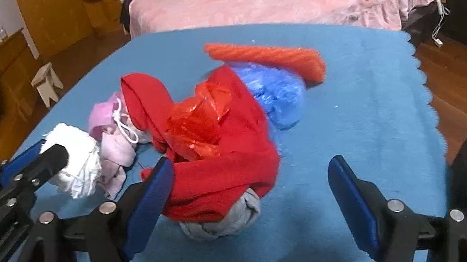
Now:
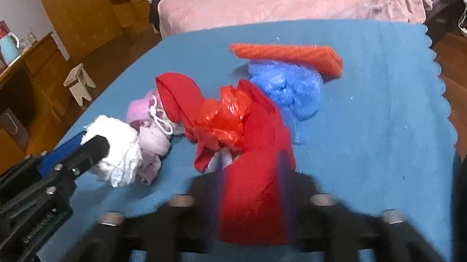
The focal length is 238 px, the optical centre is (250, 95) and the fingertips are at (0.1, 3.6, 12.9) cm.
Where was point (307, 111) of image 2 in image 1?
[289, 120]
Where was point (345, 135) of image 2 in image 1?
[330, 146]
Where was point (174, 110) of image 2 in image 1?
[140, 115]
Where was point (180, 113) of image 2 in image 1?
[146, 119]
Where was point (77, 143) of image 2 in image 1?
[36, 152]
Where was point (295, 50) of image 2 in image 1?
[276, 52]
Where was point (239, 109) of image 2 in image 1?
[216, 109]
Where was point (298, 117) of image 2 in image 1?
[279, 126]
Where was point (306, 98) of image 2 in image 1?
[288, 106]
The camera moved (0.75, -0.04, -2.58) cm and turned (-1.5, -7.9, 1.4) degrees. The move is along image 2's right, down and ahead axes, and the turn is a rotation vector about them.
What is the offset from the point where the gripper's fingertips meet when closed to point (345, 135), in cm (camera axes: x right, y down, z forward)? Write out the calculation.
In image 1: (330, 146)
Lens distortion: small
Corrected for the turn = (330, 146) rotated by (1.5, 7.9, -1.4) degrees = (369, 140)
Parallax in x = 369 - 345 = 24 px
Pixels from centre = 369 - 250 = 119 px
Depth = (focal length × move right - pixels from centre × move ahead) / parallax = (238 × 0.75 - 119 × (-2.58)) / 24 = (178.5 - (-307.02)) / 24 = 485.52 / 24 = 20.2 cm
Right of the camera ≈ 8.6 cm
Down from the camera ≈ 3.6 cm
Offset = (right, down, depth) - fingertips = (8.6, 3.6, 20.2) - (0.1, 3.6, 12.9) = (8.5, 0.0, 7.3) cm
Between the fingers? no
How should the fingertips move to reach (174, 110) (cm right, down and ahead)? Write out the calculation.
In image 1: (140, 115)
Lens distortion: small
Corrected for the turn = (140, 115) rotated by (1.5, 7.9, -1.4) degrees = (178, 110)
Parallax in x = 178 - 174 = 4 px, too small to triangulate
Estimated depth ≈ 23.3 cm
Right of the camera ≈ -7.8 cm
Down from the camera ≈ 1.5 cm
Offset = (right, down, depth) - fingertips = (-7.8, 1.5, 23.3) - (0.1, 3.6, 12.9) = (-7.9, -2.1, 10.4) cm
Between the fingers? no
